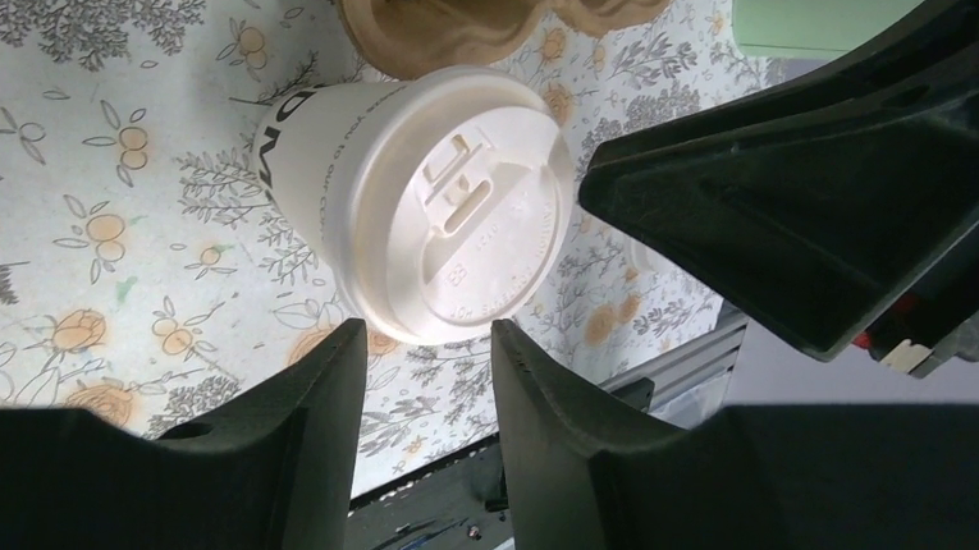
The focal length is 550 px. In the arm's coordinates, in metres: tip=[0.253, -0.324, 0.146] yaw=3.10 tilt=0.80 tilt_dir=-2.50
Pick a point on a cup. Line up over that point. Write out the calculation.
Cup: pixel (415, 169)
Where the gripper would land: (399, 301)
Error right in the image ≈ 0.003 m
Error up in the image ≈ 0.039 m
Image right, in the arm's axes = (cos(yaw), sin(yaw)) = (cos(3.10), sin(3.10)) = (-0.999, 0.042)
Image up, in the arm's axes = (-sin(yaw), cos(yaw)) = (-0.042, -0.999)
Move = error right × image right + error up × image up = 0.003 × (-0.999, 0.042) + 0.039 × (-0.042, -0.999) = (-0.005, -0.039) m
New position = tip + move = (0.253, -0.324) + (-0.005, -0.039) = (0.248, -0.363) m
Distance to move = √((-0.005)² + (-0.039)²) = 0.039 m
Lined up before the move (within 0.02 m)? 0.039 ≥ 0.02, so no
